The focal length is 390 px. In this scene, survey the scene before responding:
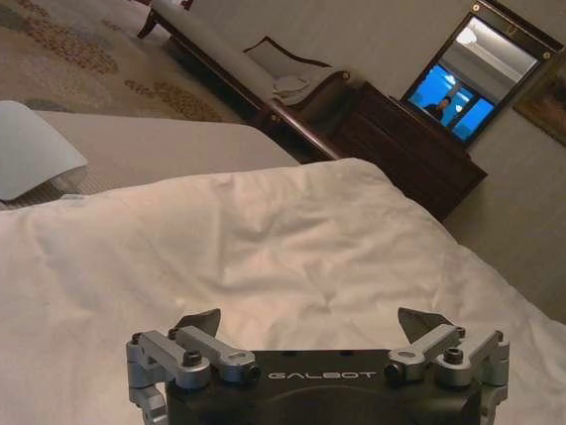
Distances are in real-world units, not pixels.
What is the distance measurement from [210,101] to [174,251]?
2.936m

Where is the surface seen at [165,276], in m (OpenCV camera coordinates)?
(-0.125, 0.069, 0.414)

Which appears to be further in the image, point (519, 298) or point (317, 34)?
point (317, 34)

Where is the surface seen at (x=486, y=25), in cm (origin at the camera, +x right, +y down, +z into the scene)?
(158.9, -146.4, 306.4)

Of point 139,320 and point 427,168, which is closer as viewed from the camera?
point 139,320

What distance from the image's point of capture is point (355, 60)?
11.509 ft

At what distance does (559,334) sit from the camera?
4.219ft

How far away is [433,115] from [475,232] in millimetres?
1070

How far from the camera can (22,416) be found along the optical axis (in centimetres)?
24.5

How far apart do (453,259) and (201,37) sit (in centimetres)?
288.1

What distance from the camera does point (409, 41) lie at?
3.313 meters

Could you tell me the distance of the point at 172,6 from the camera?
337.6 centimetres

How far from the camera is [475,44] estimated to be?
3110 millimetres

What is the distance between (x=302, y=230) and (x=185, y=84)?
274.2 cm

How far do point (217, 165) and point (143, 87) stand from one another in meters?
1.683

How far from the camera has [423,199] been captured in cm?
301.2

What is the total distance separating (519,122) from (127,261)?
137.20 inches

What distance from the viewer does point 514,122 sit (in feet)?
10.212

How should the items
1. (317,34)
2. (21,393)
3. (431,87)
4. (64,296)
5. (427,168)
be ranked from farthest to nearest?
(317,34)
(431,87)
(427,168)
(64,296)
(21,393)

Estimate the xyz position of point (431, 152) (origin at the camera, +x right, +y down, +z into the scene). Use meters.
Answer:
(1.119, -0.453, 2.935)

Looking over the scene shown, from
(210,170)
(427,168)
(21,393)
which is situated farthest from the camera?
(427,168)

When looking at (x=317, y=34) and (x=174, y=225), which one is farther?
(x=317, y=34)

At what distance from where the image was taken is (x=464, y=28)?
312.2 cm
